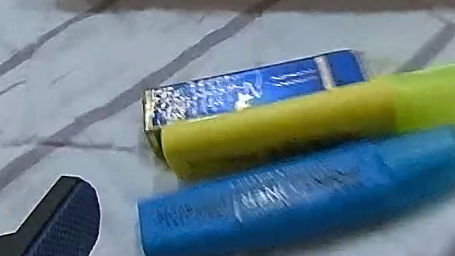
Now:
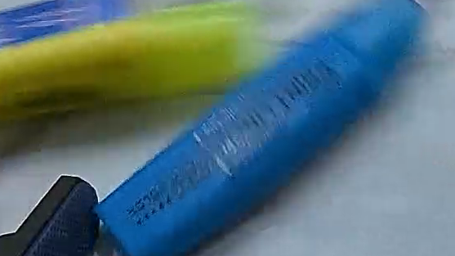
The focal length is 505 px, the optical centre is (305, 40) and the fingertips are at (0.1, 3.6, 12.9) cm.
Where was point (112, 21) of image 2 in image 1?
[355, 81]
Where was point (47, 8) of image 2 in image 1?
[295, 68]
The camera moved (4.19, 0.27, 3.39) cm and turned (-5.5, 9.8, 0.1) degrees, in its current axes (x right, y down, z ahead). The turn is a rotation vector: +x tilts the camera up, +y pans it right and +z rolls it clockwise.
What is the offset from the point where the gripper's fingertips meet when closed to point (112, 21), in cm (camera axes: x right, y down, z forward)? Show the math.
Match in image 1: (355, 81)
Lens distortion: large, but it has little effect on this depth
Without the rotation = (355, 81) rotated by (5.5, -9.8, -0.1) degrees = (268, 32)
Shift in x = 268 - 112 = 156 px
Pixels from centre = 268 - 305 = -37 px
Depth = (focal length * move right - pixels from centre * move ahead) / shift = (505 * 4.19 - (-37) * 3.39) / 156 = (2115.95 - (-125.43)) / 156 = 2241.38 / 156 = 14.4 cm
Right of the camera ≈ -5.8 cm
Down from the camera ≈ -0.6 cm
Offset = (right, down, depth) - fingertips = (-5.8, -0.6, 14.4) - (0.1, 3.6, 12.9) = (-5.9, -4.2, 1.5) cm
Between the fingers? no
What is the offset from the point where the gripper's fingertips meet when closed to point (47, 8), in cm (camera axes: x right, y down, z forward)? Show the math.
Match in image 1: (295, 68)
Lens distortion: too large to triangulate
Depth by eye ≈ 13.8 cm
Right of the camera ≈ -7.8 cm
Down from the camera ≈ -1.0 cm
Offset = (right, down, depth) - fingertips = (-7.8, -1.0, 13.8) - (0.1, 3.6, 12.9) = (-7.9, -4.6, 0.9) cm
Between the fingers? no
